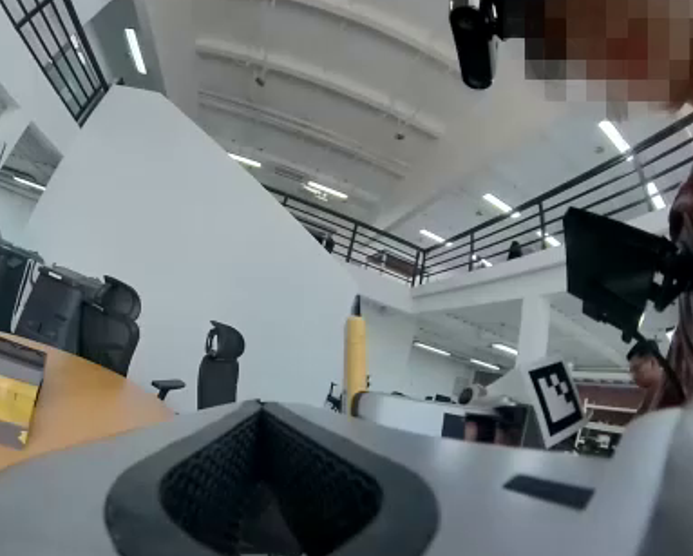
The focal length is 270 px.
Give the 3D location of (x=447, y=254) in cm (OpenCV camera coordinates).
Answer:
(199.7, -44.3, 550.3)

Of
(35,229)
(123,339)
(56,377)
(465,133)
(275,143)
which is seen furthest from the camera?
(275,143)

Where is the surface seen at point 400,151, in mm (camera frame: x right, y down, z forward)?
(1405, -2980, 6369)

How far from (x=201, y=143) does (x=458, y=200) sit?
5732mm

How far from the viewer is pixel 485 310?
445.0cm

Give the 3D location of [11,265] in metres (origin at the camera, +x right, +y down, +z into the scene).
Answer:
(-2.841, -0.070, 1.222)

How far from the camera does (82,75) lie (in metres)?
1.936

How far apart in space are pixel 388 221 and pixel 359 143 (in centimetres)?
227.7

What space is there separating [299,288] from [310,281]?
152mm

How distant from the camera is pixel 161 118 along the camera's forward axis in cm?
262.5

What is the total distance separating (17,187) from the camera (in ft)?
9.282

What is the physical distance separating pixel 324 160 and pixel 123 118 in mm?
5150

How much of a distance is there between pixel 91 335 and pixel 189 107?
6.472m

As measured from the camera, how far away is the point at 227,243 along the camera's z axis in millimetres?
2732

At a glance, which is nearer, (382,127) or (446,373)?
(382,127)

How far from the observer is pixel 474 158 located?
201.71 inches

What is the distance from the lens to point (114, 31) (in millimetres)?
2697

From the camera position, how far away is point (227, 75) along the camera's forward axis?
15.811ft

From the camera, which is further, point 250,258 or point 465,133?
point 465,133

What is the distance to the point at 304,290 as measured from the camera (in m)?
3.009

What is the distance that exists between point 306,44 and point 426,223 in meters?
5.248

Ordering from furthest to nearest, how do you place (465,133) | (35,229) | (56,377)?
(465,133) > (35,229) > (56,377)

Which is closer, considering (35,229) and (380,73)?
(35,229)
